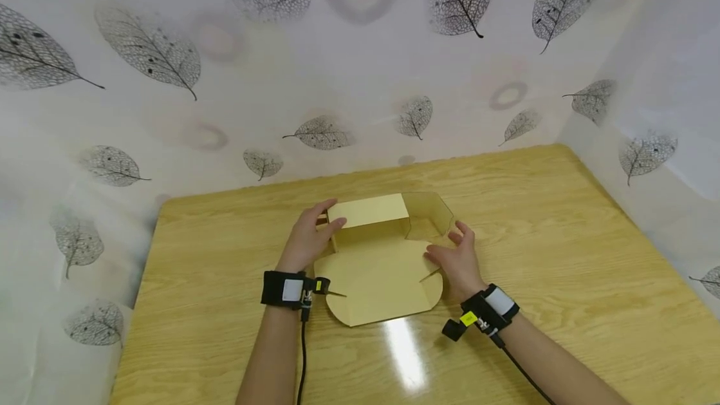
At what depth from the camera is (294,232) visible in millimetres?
500

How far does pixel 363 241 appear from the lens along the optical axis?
616 millimetres

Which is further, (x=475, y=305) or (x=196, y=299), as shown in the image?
(x=196, y=299)

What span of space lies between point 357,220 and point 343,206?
41mm

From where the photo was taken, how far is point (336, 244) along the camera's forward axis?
601 mm

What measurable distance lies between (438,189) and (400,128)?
0.176 m

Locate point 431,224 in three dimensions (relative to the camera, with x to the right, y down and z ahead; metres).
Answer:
(0.149, 0.052, 0.630)

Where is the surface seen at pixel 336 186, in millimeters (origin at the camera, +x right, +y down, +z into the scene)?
(-56, -41, 716)

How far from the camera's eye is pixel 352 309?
0.532 meters

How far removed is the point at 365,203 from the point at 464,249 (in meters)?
0.191

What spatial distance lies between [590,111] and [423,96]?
39.5 centimetres

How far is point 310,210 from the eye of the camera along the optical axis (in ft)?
1.711

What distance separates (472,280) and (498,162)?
1.315 ft

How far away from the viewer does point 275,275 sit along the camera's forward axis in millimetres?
443

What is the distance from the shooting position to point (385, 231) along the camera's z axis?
624 millimetres

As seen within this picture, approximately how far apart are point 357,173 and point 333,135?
147mm

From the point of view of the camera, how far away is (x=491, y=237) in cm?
61.3

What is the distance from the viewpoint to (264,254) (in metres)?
0.599

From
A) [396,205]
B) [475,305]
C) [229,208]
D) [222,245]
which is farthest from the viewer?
[229,208]

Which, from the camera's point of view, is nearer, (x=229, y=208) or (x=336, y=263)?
(x=336, y=263)

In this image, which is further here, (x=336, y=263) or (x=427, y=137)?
(x=427, y=137)

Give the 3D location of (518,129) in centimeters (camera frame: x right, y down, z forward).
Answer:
(36.5, -18.4, 68.8)

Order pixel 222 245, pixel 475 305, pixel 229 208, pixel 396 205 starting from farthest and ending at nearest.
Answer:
1. pixel 229 208
2. pixel 222 245
3. pixel 396 205
4. pixel 475 305
